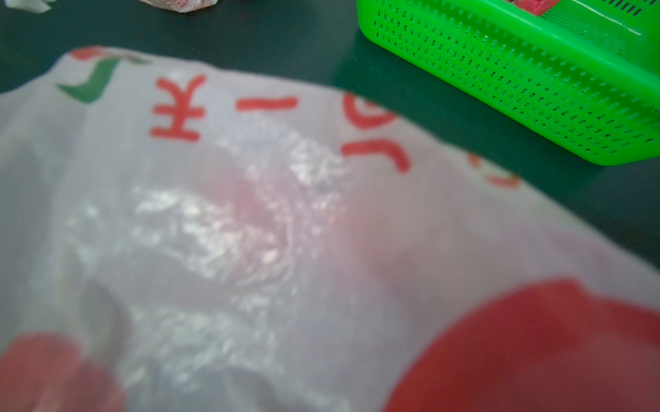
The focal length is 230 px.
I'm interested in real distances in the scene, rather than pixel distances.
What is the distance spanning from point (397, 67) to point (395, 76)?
0.013m

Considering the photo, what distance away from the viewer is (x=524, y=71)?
0.200 meters

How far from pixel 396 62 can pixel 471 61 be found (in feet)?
0.255

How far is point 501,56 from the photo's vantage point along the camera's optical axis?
20.2 centimetres

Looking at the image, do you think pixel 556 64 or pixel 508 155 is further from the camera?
pixel 508 155

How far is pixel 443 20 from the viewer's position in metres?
0.207

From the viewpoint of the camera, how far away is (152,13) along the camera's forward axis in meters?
0.273

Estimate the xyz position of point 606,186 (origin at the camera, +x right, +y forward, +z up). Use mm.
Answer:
(272, 229, 15)

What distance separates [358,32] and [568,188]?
273mm

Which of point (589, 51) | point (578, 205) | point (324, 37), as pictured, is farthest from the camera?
point (324, 37)

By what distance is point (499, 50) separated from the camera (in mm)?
200

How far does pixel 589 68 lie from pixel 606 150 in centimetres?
9.7

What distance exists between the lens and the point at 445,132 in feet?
0.790

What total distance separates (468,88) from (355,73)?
121mm

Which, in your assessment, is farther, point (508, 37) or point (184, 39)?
point (184, 39)

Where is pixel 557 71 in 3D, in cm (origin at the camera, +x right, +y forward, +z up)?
(18.1, 18.6, 9.9)

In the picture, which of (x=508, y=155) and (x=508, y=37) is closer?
(x=508, y=37)

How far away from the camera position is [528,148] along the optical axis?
0.782ft

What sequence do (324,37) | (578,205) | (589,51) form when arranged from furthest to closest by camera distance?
(324,37), (578,205), (589,51)

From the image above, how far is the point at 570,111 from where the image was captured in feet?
0.674

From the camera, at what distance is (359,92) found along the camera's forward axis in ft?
0.822

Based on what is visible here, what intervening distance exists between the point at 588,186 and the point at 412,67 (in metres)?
0.211

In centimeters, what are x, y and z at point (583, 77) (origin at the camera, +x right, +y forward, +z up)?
(19.4, 17.9, 9.1)
